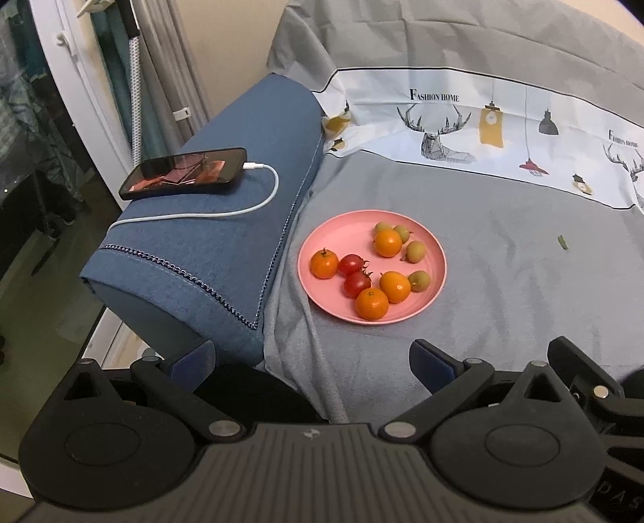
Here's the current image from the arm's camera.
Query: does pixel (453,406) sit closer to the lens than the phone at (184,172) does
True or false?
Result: true
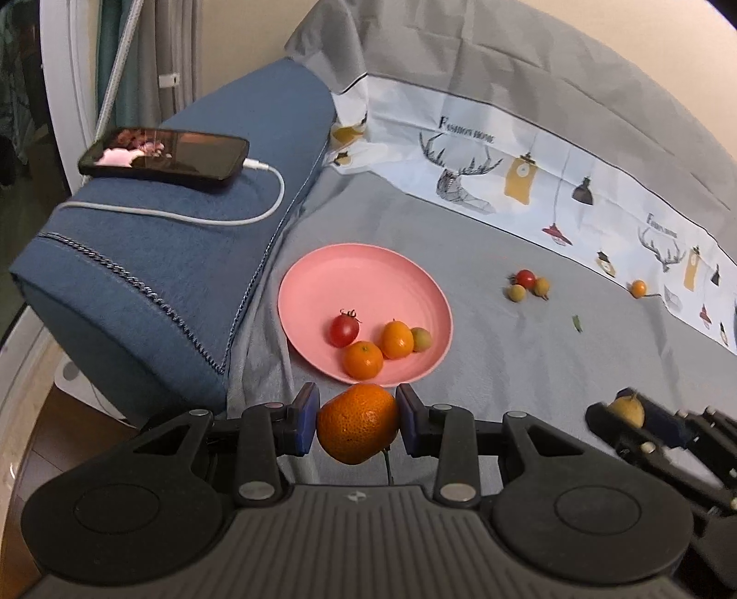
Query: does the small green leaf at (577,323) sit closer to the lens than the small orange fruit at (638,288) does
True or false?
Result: true
